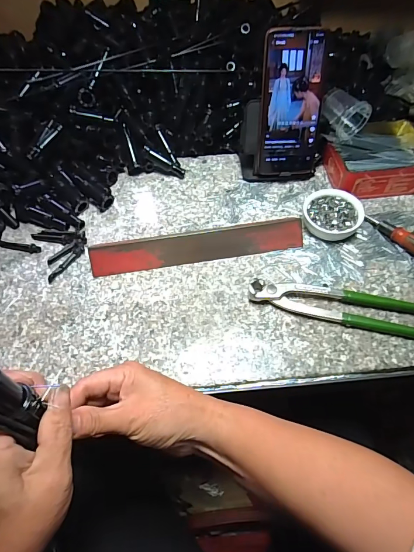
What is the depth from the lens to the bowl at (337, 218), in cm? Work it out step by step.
Edges: (302, 214), (365, 214)
Physical size parallel to the image plane: about 8.0 cm
Size in pixels = 365 - 302 = 63 px
Focal length: about 360 px
Distance = focal length * physical size / size in pixels = 360 * 8.0 / 63 = 45.7 cm
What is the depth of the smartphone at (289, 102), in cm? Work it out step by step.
Edges: (297, 26), (284, 177)
Physical size parallel to the image plane: about 19.3 cm
Size in pixels = sqrt((297 - 284)^2 + (177 - 26)^2) = 152 px
Distance = focal length * physical size / size in pixels = 360 * 19.3 / 152 = 45.7 cm
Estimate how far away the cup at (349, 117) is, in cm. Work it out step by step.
Edges: (326, 93), (362, 129)
Physical size parallel to the image plane: about 6.9 cm
Size in pixels = sqrt((362 - 326)^2 + (129 - 93)^2) = 51 px
Distance = focal length * physical size / size in pixels = 360 * 6.9 / 51 = 48.7 cm
